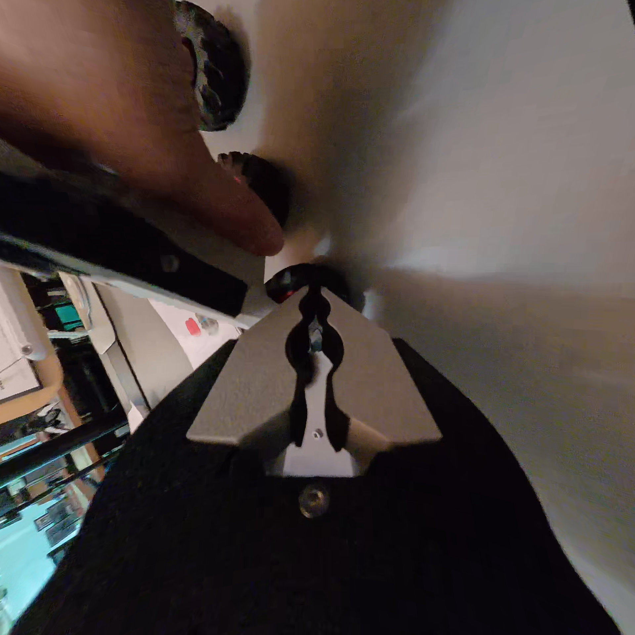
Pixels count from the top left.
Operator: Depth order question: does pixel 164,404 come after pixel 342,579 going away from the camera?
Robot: yep
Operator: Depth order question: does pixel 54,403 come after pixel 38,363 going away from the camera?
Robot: yep
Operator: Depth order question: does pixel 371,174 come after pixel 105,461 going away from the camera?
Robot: nope
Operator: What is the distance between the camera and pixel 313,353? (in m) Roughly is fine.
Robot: 0.19
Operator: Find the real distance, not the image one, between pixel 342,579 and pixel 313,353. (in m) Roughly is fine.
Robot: 0.15
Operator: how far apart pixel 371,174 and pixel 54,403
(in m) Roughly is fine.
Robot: 1.85
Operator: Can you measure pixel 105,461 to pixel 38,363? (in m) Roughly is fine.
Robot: 1.27
